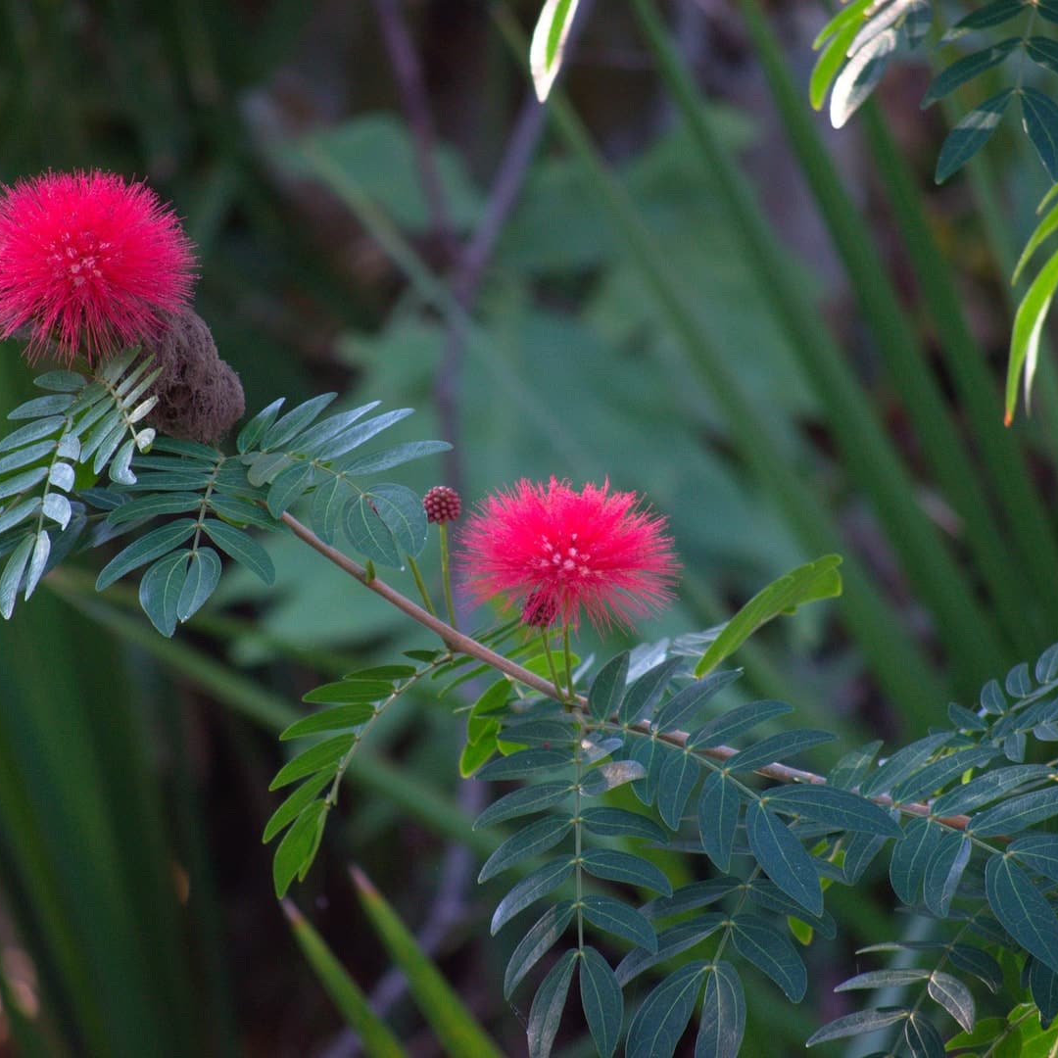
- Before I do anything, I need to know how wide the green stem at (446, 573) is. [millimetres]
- Approximately 2mm.
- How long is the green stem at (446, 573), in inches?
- It comes to about 1.1in.
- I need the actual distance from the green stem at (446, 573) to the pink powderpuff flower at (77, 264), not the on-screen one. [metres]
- Straight line: 0.121m.
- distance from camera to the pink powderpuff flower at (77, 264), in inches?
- Roughly 18.5in from the viewpoint.
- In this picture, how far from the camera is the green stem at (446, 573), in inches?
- It's roughly 18.9in from the lens.
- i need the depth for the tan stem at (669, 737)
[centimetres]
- The tan stem at (669, 737) sits about 49.4cm away.
